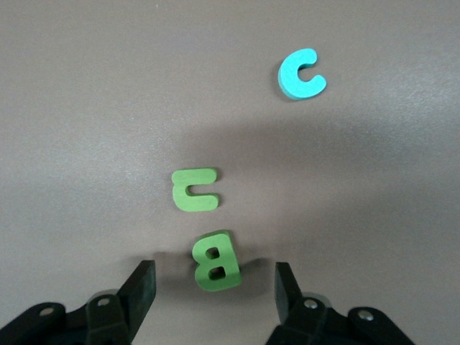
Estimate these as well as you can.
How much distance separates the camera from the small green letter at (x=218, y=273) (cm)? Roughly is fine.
16

